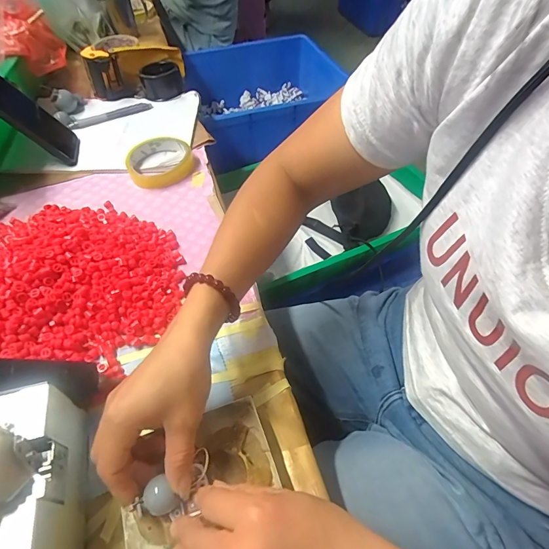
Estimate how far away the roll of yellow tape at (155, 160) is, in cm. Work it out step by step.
Edge pixels: (125, 162), (195, 162)
Physical size ≈ 10.3 cm
Size in the image = 195 − 125 = 70 px
Focal length ≈ 370 px
Depth = focal length × physical size ÷ size in the image = 370 × 10.3 ÷ 70 = 54.4 cm
